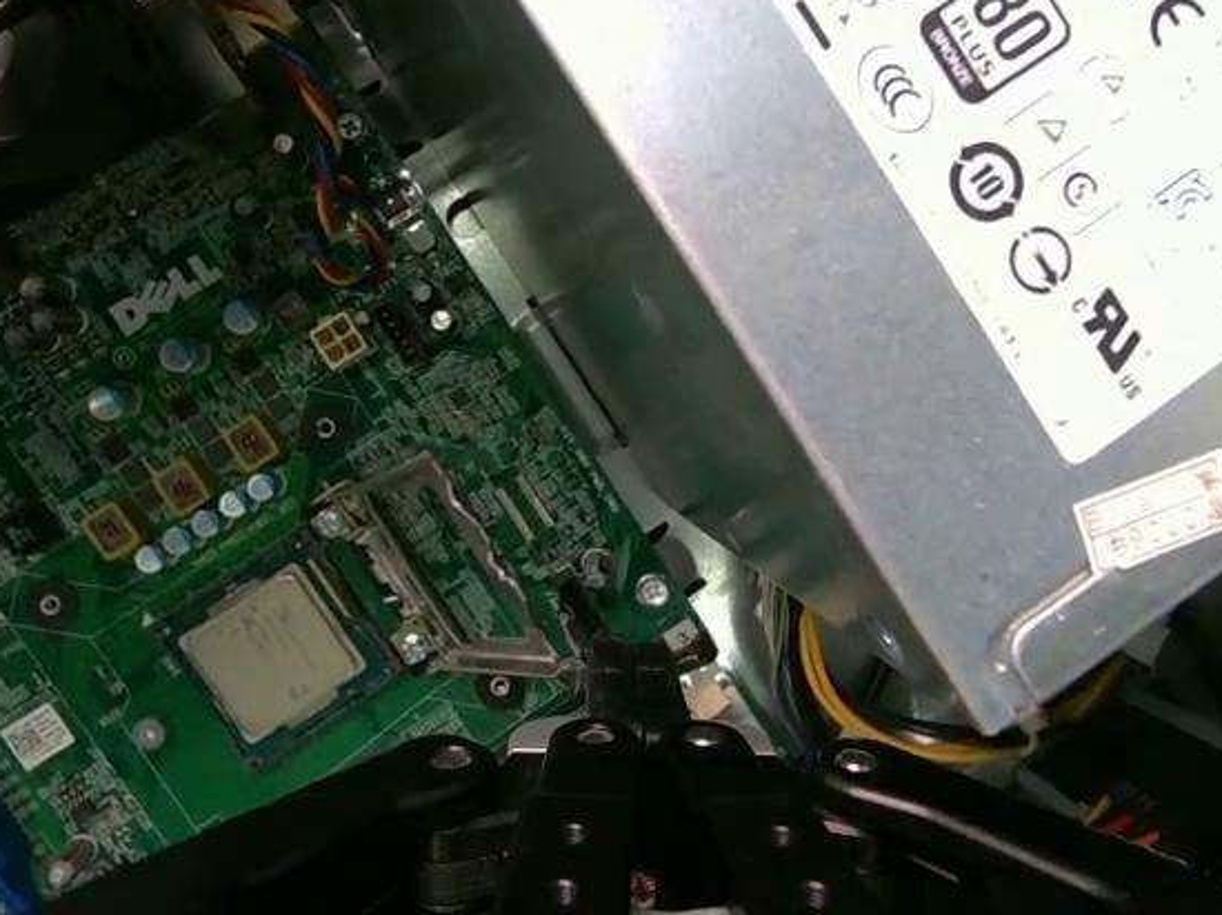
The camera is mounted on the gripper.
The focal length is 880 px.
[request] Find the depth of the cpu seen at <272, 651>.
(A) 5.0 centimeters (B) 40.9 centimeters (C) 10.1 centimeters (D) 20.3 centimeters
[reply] D
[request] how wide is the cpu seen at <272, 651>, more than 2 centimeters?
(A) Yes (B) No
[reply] A
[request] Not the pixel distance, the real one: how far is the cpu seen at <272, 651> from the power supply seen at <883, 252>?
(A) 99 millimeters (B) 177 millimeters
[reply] B
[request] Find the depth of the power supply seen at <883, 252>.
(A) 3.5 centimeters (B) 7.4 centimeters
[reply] B
